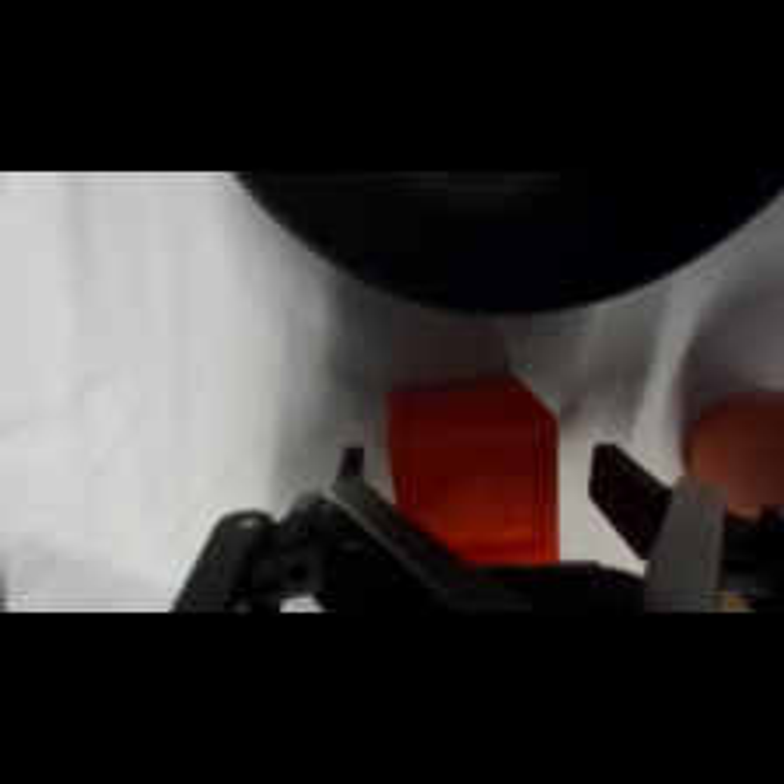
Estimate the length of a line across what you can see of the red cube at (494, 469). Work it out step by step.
Actual size ≈ 5.4 cm
Edge pixels: (393, 469), (554, 469)
Size in pixels = 554 - 393 = 161 px
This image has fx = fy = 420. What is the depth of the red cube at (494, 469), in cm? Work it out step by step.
Depth = focal length * actual size / size in pixels = 420 * 5.4 / 161 = 14.1 cm
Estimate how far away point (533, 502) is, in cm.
14.7
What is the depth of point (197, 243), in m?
0.169
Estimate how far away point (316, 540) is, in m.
0.104
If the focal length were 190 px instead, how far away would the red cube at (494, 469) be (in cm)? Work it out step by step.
Depth = focal length * actual size / size in pixels = 190 * 5.4 / 161 = 6.4 cm
